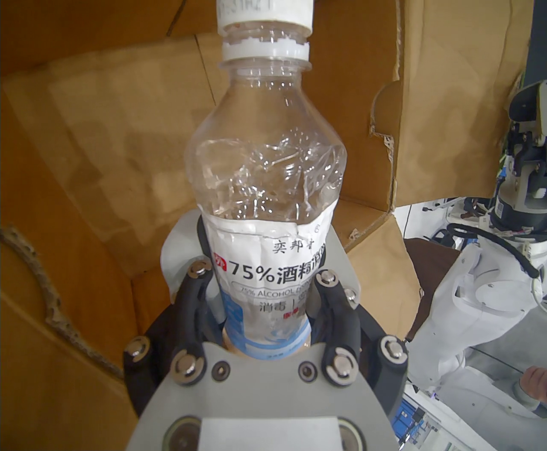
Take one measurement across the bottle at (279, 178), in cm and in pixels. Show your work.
Real span ≈ 6.0 cm
Edge pixels: (185, 159), (340, 191)
Span in pixels = √((340 - 185)² + (191 - 159)²) = 158 px
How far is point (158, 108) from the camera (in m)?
0.207
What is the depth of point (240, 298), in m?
0.091
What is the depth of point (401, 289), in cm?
24.5
